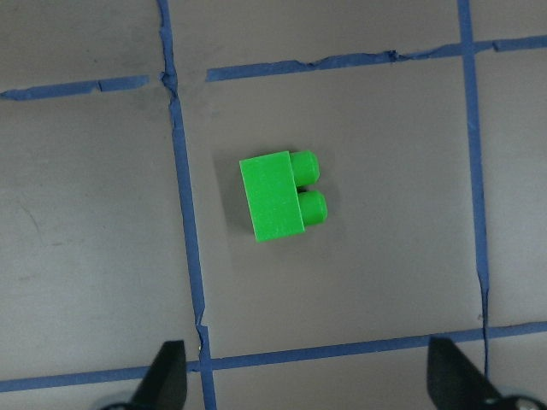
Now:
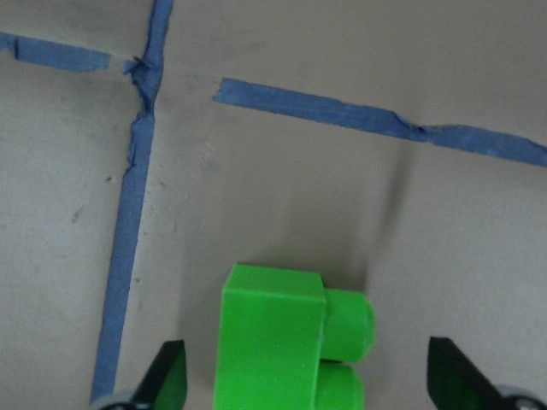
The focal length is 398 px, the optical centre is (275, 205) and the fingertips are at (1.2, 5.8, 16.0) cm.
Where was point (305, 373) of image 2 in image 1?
[290, 188]
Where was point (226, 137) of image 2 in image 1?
[218, 98]
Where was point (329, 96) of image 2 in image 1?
[261, 62]
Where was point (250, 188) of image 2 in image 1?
[238, 119]
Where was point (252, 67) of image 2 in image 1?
[220, 60]
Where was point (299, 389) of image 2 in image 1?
[290, 197]
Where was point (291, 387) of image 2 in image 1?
[286, 197]
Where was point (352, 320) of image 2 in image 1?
[305, 160]
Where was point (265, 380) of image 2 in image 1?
[273, 199]
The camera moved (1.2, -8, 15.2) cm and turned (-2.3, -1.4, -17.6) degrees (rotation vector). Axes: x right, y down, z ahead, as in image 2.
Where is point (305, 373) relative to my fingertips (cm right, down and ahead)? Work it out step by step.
In image 1: (290, 188)
Lens distortion: small
With the camera's turn undone = (290, 188) rotated by (2.3, 1.4, 17.6) degrees = (307, 179)
Disparity in y = 179 - 373 = -194 px
Pixels from centre = 179 - 205 = -26 px
Depth = (focal length * move down - pixels from centre * move ahead) / disparity = (398 * (-8) - (-26) * 15.2) / (-194) = (-3184 - (-395.2)) / (-194) = -2788.8 / (-194) = 14.4 cm
Right of the camera = (x - centre x) * depth / focal length = (305 - 275) * 14.4 / 398 = 1.1 cm
Down from the camera = (y - centre y) * depth / focal length = (373 - 205) * 14.4 / 398 = 6.1 cm
From the fingertips = (right, down, depth) - fingertips = (1.1, 6.1, 14.4) - (1.2, 5.8, 16.0) = (-0.1, 0.3, -1.6) cm
Would closing now pinch that exact spot? yes
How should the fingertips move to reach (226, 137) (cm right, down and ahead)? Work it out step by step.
In image 1: (218, 98)
Lens distortion: small
With the camera's turn undone = (218, 98) rotated by (2.3, 1.4, 17.6) degrees = (265, 70)
Disparity in y = 70 - 137 = -67 px
Pixels from centre = 70 - 205 = -135 px
Depth = (focal length * move down - pixels from centre * move ahead) / disparity = (398 * (-8) - (-135) * 15.2) / (-67) = (-3184 - (-2052)) / (-67) = -1132 / (-67) = 16.9 cm
Right of the camera = (x - centre x) * depth / focal length = (226 - 275) * 16.9 / 398 = -2.1 cm
Down from the camera = (y - centre y) * depth / focal length = (137 - 205) * 16.9 / 398 = -2.9 cm
From the fingertips = (right, down, depth) - fingertips = (-2.1, -2.9, 16.9) - (1.2, 5.8, 16.0) = (-3.3, -8.7, 0.9) cm
Would closing now pinch that exact spot? no
